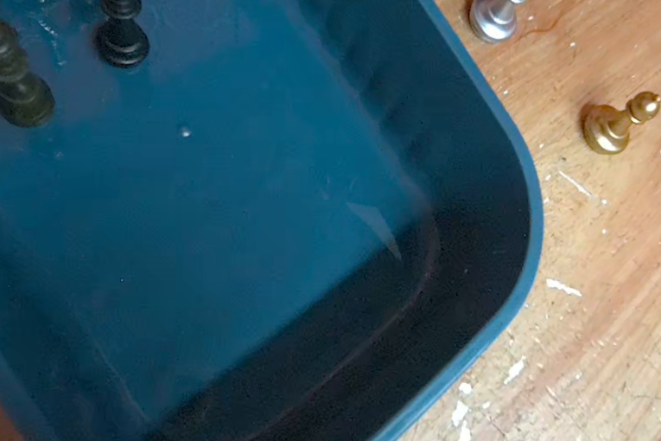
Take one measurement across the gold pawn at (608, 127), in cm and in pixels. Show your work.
True size ≈ 3.4 cm
Opposite edges: (583, 133), (652, 117)
Size in pixels = √((652 − 583)² + (133 − 117)²) = 71 px
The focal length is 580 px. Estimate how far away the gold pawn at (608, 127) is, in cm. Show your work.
Depth = focal length × true size / size in pixels = 580 × 3.4 / 71 = 27.8 cm
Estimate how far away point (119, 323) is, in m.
0.20
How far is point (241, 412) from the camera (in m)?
0.21
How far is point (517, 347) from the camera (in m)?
0.26
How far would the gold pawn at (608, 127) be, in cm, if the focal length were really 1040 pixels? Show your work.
Depth = focal length × true size / size in pixels = 1040 × 3.4 / 71 = 49.8 cm
